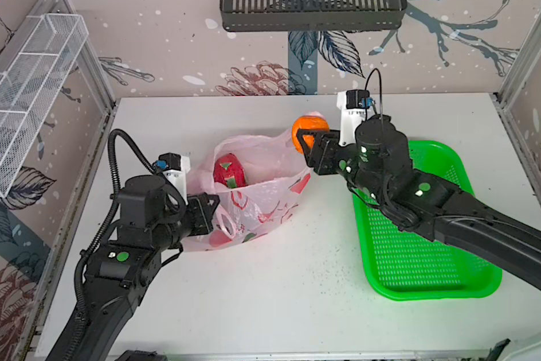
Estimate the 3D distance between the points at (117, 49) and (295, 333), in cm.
86.9
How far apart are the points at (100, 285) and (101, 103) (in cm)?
85.6
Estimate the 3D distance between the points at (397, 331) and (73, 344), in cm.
60.2
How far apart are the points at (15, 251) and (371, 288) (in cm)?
74.1
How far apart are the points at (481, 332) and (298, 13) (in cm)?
82.9
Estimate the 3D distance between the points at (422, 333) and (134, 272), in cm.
58.5
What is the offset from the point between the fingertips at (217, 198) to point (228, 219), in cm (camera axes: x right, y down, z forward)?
2.0, 4.1, 0.6
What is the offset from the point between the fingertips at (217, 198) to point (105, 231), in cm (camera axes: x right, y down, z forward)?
-12.8, 1.5, -20.5
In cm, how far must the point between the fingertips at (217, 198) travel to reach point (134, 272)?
27.4
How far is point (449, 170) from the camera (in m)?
0.994
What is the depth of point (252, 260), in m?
0.917
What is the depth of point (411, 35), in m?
1.145
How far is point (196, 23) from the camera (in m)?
1.106
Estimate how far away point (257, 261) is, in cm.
92.0
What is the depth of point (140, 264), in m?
0.556
